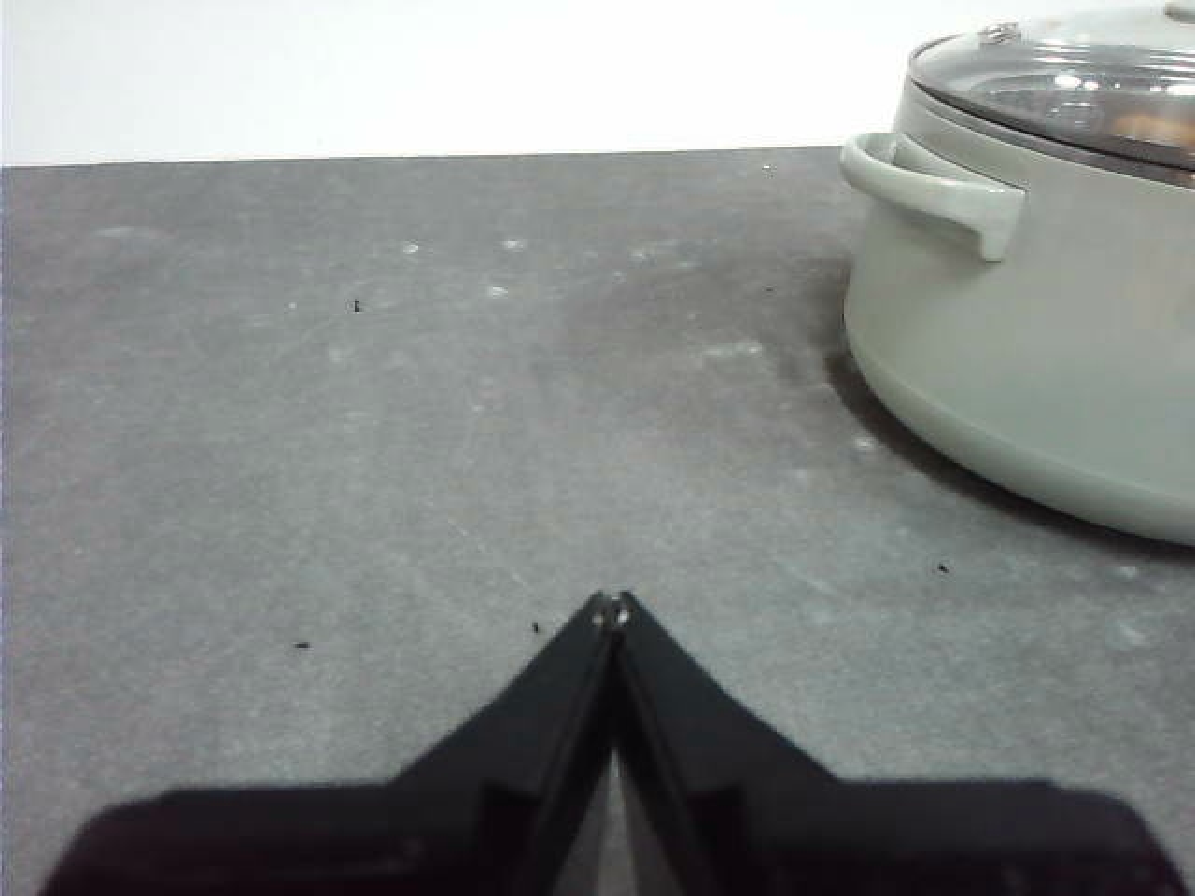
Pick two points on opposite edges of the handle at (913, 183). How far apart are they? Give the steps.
Real size: about 6.1 cm
Edge pixels: (843, 151), (1013, 229)
Size in the image = sqrt((1013 - 843)^2 + (229 - 151)^2) = 187 px
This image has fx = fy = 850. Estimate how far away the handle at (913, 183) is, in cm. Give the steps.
Depth = focal length * real size / size in the image = 850 * 6.1 / 187 = 27.7 cm
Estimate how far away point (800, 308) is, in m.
0.47
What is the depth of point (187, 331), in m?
0.43
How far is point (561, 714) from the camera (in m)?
0.09
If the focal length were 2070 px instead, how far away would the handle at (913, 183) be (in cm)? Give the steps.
Depth = focal length * real size / size in the image = 2070 * 6.1 / 187 = 67.5 cm
